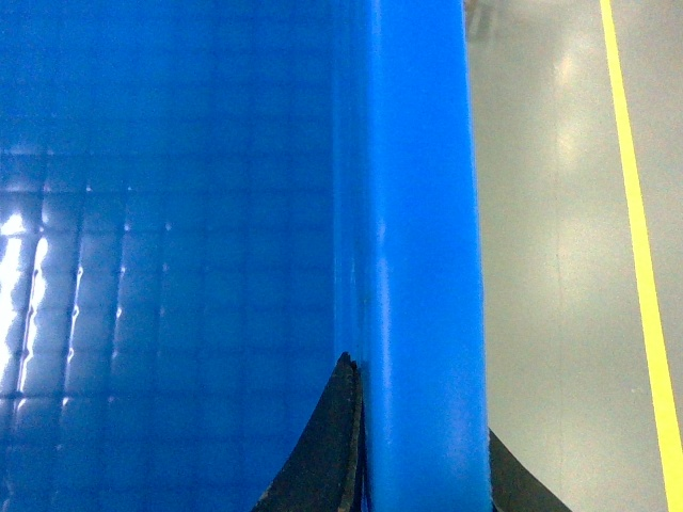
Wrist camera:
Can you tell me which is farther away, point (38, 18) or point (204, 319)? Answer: point (38, 18)
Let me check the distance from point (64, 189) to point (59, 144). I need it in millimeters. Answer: 26
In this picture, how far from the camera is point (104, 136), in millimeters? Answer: 228
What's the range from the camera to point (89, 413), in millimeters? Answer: 203
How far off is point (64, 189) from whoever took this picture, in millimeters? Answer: 223
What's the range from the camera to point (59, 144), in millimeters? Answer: 227
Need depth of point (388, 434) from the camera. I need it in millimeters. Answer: 64
